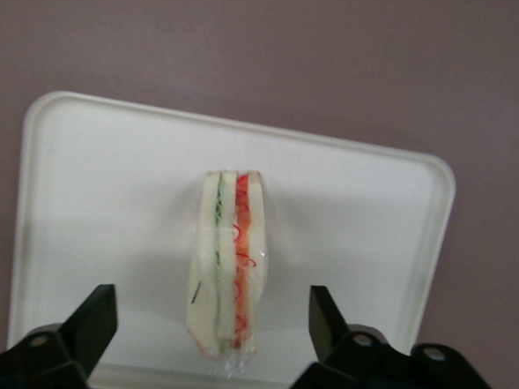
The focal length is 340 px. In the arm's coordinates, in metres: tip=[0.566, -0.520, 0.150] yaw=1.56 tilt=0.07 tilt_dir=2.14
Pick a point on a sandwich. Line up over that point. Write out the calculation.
Sandwich: at (227, 265)
Where the gripper would land: (216, 245)
Gap right in the picture ≈ 0.007 m
Gap up in the picture ≈ -0.013 m
Picture right, in the arm's axes = (cos(yaw), sin(yaw)) = (cos(1.56), sin(1.56)) = (0.011, 1.000)
Picture up, in the arm's axes = (-sin(yaw), cos(yaw)) = (-1.000, 0.011)
Move = gap right × picture right + gap up × picture up = 0.007 × (0.011, 1.000) + (-0.013) × (-1.000, 0.011) = (0.013, 0.007) m
New position = tip + move = (0.566, -0.520) + (0.013, 0.007) = (0.579, -0.513) m
Distance to move = √(0.013² + 0.007²) = 0.015 m
Lined up before the move (within 0.02 m)? 0.015 < 0.02, so yes
